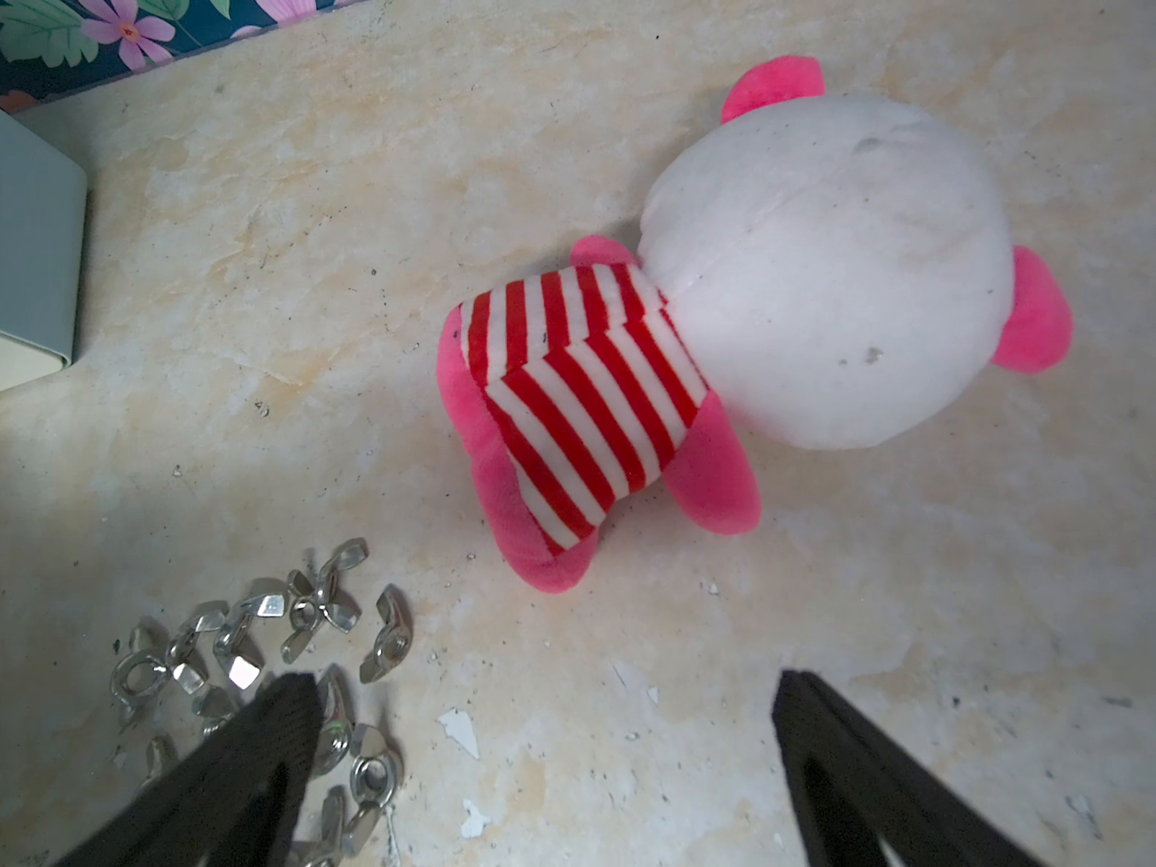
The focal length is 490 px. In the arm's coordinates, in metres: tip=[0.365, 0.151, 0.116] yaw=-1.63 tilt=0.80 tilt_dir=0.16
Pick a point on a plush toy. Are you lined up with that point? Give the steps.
Plush toy: pixel (826, 290)
Spot straight below the gripper: (584, 649)
Offset right in the picture: about 0.076 m
Offset up in the picture: about 0.093 m
Picture right, in the arm's axes = (cos(yaw), sin(yaw)) = (cos(-1.63), sin(-1.63)) = (-0.059, -0.998)
Picture up, in the arm's axes = (-sin(yaw), cos(yaw)) = (0.998, -0.059)
Move = offset right * picture right + offset up * picture up = 0.076 * (-0.059, -0.998) + 0.093 * (0.998, -0.059) = (0.088, -0.081) m
New position = tip + move = (0.365, 0.151) + (0.088, -0.081) = (0.453, 0.070) m
Length of the move = sqrt(0.088^2 + (-0.081)^2) = 0.120 m
Lined up (within 0.02 m)? 0.120 >= 0.02, so no
